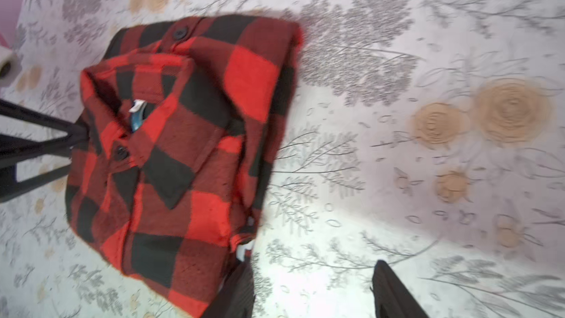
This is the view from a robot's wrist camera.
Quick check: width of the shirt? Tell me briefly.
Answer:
About 17.4 centimeters, judging by the image.
